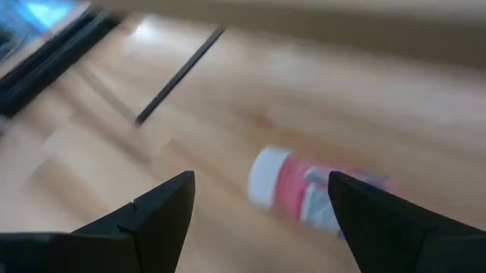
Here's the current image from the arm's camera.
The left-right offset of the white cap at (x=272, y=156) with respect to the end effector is 1.0 centimeters to the right.
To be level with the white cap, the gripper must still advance 5.1 centimeters.
